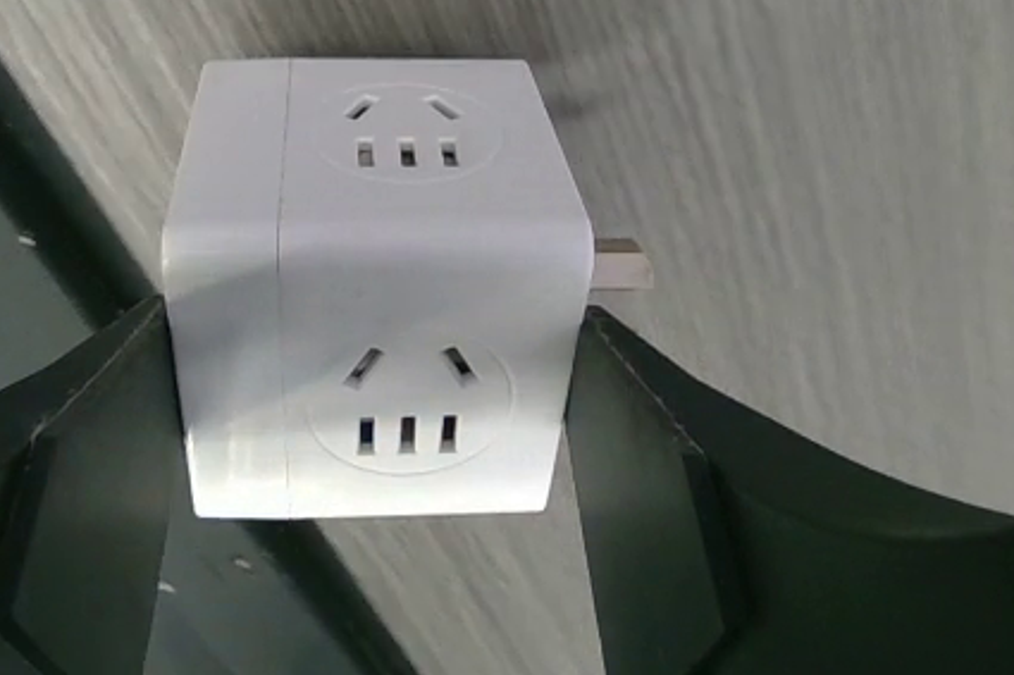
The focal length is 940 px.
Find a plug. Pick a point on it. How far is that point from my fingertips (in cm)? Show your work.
Where the fingertips would meet: at (377, 314), depth ≈ 14.9 cm
Plug: at (378, 237), depth ≈ 12.3 cm
Forward = object depth − fingertip depth = 12.3 − 14.9 = -2.6 cm
Right of the fingertips ≈ 0.1 cm
Down from the fingertips ≈ -1.3 cm
Straight-line distance = √(forward² + right² + down²) = √((-2.6)² + 0.1² + (-1.3)²) = 2.9 cm
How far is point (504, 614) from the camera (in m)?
0.29
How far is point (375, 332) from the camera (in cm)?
12.8
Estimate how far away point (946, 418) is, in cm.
24.4
